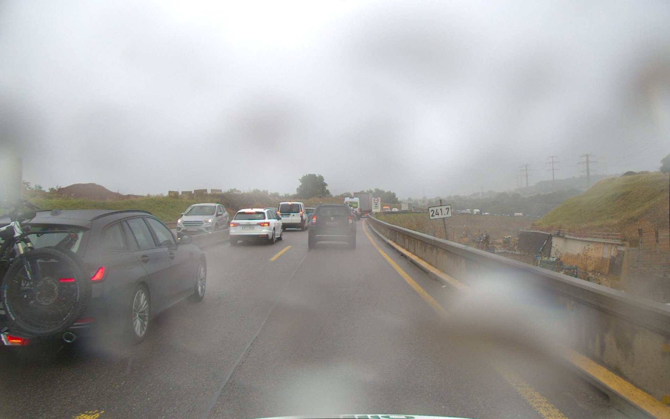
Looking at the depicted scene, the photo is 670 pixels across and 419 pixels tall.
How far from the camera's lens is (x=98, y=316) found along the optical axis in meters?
5.01

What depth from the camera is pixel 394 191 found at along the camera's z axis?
1438cm

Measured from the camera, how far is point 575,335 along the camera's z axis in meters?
6.05

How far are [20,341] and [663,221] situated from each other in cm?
8832

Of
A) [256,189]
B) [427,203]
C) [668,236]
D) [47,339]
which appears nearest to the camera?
[47,339]

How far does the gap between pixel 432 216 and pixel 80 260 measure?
10451 millimetres

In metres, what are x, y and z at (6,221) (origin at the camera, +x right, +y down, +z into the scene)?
(-2.57, 0.12, 4.33)

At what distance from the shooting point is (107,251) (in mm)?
5496

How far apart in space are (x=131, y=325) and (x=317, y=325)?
255 cm

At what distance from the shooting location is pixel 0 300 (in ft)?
14.8

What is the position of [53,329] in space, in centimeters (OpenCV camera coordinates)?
(-244, 99, 479)

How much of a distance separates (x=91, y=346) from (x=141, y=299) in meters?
1.32

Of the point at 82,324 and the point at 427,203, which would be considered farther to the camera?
the point at 427,203

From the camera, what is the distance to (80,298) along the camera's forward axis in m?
4.76

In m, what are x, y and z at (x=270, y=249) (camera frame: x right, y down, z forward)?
(-2.50, 1.46, 20.14)

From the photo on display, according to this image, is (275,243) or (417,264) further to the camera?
(275,243)

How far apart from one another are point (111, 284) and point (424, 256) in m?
9.76

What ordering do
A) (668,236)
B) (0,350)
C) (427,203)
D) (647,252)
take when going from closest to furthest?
(0,350) → (427,203) → (647,252) → (668,236)

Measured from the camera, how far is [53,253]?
4.76 metres

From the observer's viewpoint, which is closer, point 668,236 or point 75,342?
point 75,342

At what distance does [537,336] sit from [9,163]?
5572 mm

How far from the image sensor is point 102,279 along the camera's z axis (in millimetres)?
5256

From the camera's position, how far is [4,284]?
14.5ft
